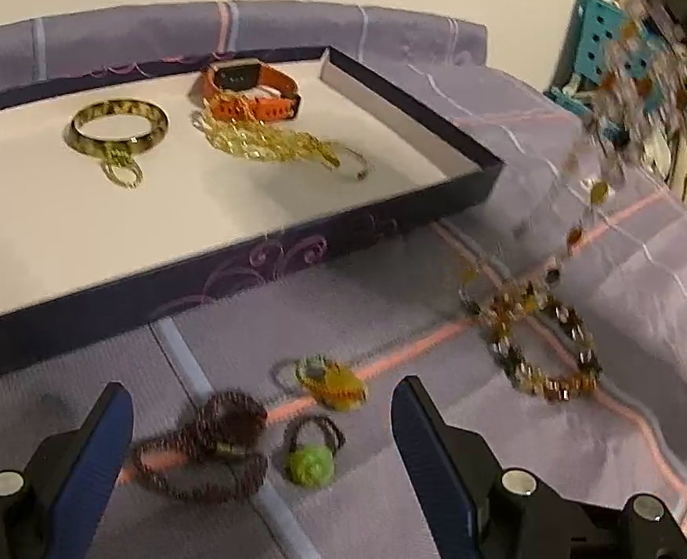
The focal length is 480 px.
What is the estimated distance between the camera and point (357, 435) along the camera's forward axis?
169 millimetres

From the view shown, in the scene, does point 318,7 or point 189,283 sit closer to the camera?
point 189,283

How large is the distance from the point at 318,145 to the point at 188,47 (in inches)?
7.20

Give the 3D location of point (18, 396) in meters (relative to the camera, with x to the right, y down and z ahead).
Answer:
(-0.113, 0.043, 0.137)

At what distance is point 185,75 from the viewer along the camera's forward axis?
302 millimetres

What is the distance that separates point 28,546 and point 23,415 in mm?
100

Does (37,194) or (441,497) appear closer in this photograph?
(441,497)

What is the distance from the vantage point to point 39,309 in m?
0.13

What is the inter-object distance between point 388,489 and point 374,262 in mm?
116

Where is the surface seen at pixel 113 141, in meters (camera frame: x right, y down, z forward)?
(-0.126, -0.078, 0.237)

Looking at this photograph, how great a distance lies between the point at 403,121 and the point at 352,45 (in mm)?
202

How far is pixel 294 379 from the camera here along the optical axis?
0.587 feet

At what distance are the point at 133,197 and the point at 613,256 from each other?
31.6 cm

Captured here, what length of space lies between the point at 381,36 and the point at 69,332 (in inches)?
18.97

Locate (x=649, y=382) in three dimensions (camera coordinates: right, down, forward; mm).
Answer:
(175, 57, 227)

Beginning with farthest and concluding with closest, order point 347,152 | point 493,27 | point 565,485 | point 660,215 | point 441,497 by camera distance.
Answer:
point 493,27 > point 660,215 > point 347,152 > point 565,485 > point 441,497

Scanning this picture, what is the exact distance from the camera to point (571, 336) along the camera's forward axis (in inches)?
9.37

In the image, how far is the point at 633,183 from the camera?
0.43 m

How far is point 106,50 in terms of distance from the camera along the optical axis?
1.057 feet

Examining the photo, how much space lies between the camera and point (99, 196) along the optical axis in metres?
0.22

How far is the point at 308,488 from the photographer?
5.88 inches

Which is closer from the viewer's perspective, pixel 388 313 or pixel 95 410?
pixel 95 410

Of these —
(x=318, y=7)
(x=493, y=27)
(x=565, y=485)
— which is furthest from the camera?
(x=493, y=27)
